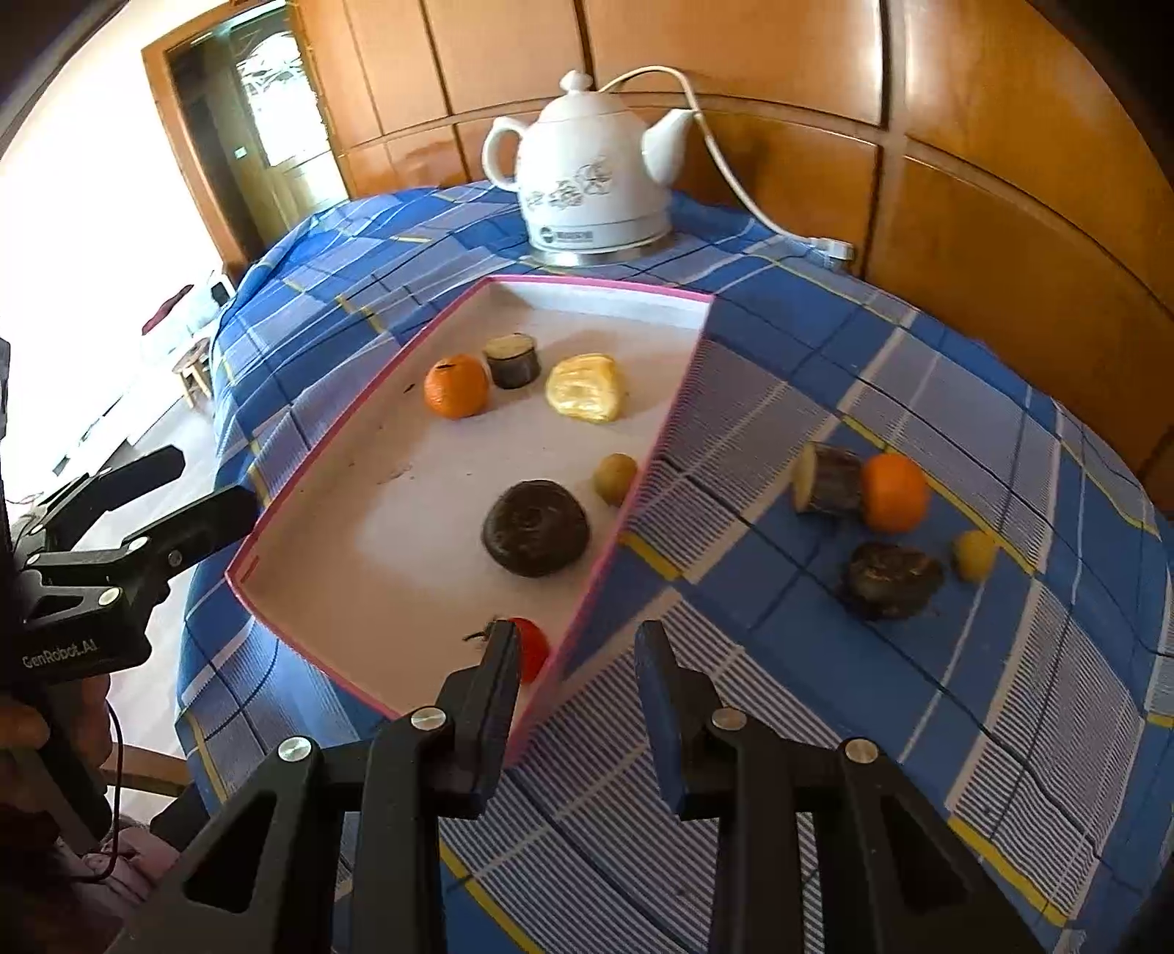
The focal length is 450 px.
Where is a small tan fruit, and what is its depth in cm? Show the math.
Position in the image: (613, 475)
Opposite edges: (603, 499), (623, 454)
Span in the image = √((623 − 603)² + (499 − 454)²) = 49 px
Physical span ≈ 2.3 cm
Distance from the camera = focal length × physical span / span in the image = 450 × 2.3 / 49 = 21.1 cm
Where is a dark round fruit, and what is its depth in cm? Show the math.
Position in the image: (536, 531)
Opposite edges: (501, 564), (571, 494)
Span in the image = √((571 − 501)² + (564 − 494)²) = 99 px
Physical span ≈ 4.3 cm
Distance from the camera = focal length × physical span / span in the image = 450 × 4.3 / 99 = 19.5 cm
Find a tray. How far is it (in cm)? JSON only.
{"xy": [365, 564], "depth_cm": 22.2}
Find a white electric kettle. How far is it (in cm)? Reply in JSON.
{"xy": [593, 177], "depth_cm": 31.3}
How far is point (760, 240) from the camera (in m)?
0.394
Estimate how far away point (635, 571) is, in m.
0.206
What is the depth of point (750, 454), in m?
0.238
